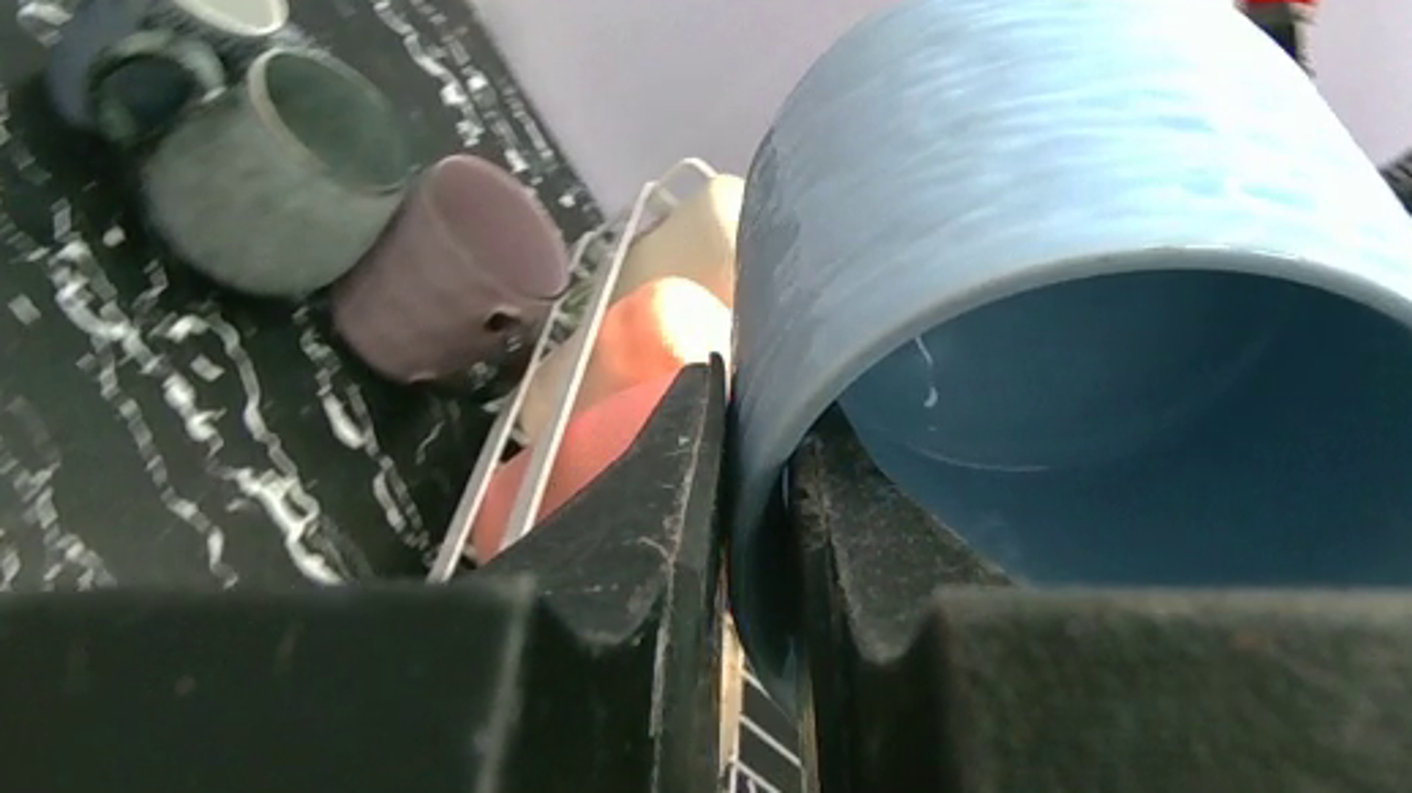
1. So to get the blue cup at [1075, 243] to the dish rack at [579, 317], are we moving it closer to the camera or farther from the camera?
farther
2. Okay, so there's the blue cup. Is the pink mug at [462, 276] closer to the camera than that, or farther?
farther
3. Can you tell me if the blue cup is right or left of the pink mug in this shot?
right
4. Compared with the blue cup, which side is the dish rack at [579, 317] on in the image, left or right?
left
5. Is the pink mug narrow enough to fit between gripper fingers opened all the way to 3 cm? Answer yes or no.
No.
